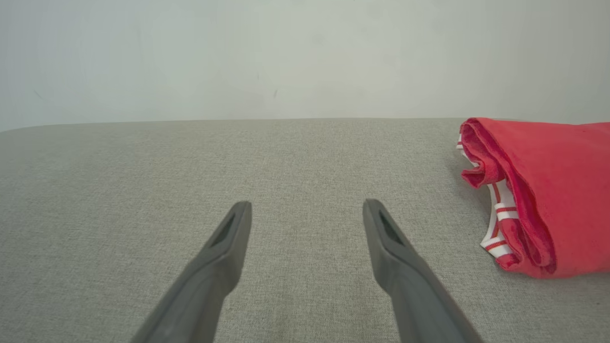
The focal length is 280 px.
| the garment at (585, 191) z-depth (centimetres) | 18.1 |
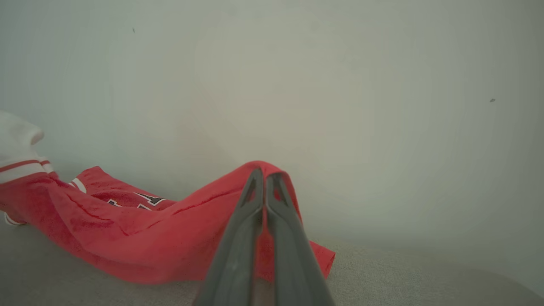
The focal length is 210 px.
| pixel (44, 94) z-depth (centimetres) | 45.5 |
